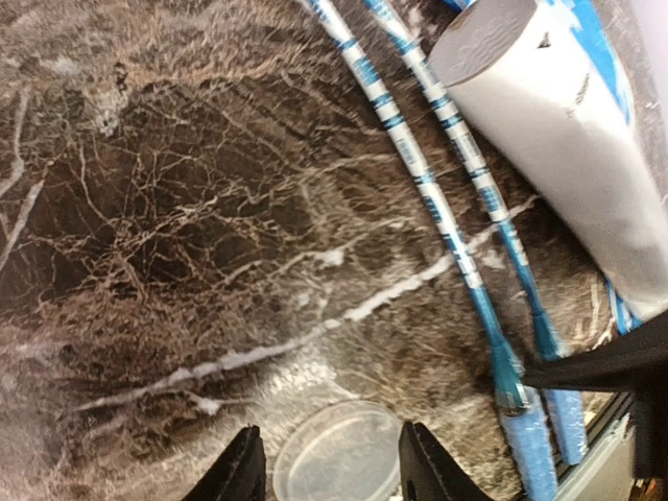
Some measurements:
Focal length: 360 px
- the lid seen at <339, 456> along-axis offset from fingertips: 3 cm.
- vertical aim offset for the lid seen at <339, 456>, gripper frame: Down: 5 cm.
